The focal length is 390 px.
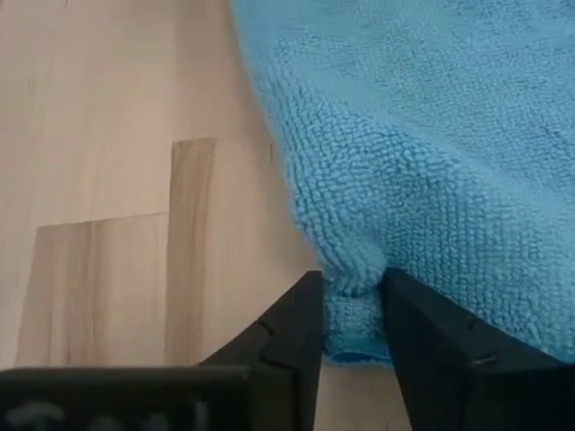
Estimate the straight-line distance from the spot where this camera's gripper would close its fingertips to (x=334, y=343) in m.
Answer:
0.02

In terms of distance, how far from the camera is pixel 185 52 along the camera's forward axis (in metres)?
0.13

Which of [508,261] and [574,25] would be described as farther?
[574,25]

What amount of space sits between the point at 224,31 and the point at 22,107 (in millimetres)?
66

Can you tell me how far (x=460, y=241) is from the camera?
9.4 centimetres

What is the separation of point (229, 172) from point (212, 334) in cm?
4.4

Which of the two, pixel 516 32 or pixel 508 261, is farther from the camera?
pixel 516 32

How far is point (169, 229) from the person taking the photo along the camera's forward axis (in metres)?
0.11

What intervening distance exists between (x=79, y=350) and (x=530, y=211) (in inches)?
4.66

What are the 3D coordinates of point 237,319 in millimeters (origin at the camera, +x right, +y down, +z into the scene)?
(-12, 26, 98)

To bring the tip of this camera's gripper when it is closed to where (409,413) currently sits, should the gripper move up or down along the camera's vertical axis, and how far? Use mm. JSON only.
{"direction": "down", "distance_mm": 25}

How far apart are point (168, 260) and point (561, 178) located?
0.11 meters

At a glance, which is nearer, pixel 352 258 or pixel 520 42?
pixel 352 258

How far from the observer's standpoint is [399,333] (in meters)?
0.09

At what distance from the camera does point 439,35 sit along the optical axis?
123 mm

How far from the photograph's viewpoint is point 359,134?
0.10 meters

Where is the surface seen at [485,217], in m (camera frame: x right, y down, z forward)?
(0.049, 0.000, 0.094)

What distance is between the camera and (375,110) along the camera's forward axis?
0.369 ft

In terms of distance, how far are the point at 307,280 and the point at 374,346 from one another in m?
0.02

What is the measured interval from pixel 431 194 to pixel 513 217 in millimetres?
21

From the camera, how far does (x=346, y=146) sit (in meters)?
0.10

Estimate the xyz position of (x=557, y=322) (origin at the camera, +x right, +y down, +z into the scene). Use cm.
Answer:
(6.3, 2.5, 8.6)

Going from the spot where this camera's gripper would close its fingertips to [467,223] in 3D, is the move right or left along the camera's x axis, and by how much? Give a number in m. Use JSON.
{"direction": "right", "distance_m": 0.027}

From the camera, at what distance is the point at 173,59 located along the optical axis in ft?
0.41

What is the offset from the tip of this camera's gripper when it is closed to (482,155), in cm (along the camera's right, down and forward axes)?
(3.8, -3.6, 0.1)
